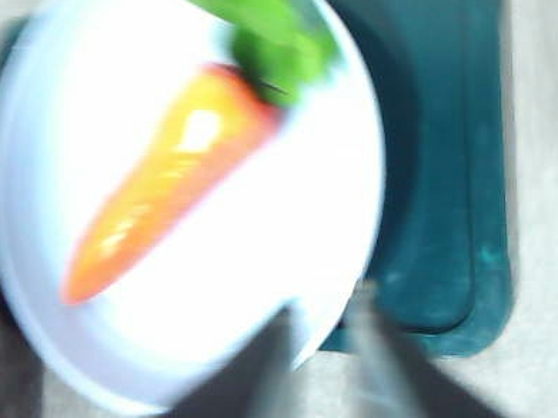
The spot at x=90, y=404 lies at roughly 32.8 cm from the camera.
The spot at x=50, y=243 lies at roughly 31.1 cm from the camera.
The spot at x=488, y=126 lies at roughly 22.5 cm from the camera.
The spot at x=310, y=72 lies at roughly 23.2 cm from the camera.
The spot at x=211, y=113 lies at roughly 23.8 cm from the camera.
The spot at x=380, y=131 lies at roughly 24.6 cm from the camera.
